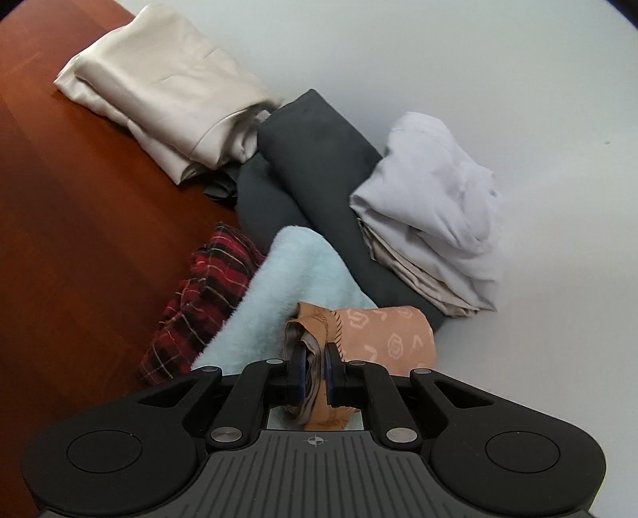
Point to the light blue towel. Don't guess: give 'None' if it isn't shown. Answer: (295,275)
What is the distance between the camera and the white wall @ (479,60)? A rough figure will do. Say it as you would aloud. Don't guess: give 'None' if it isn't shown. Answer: Thirty-one centimetres.
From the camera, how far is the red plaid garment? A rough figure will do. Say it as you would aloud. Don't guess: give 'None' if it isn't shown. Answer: Nineteen centimetres.
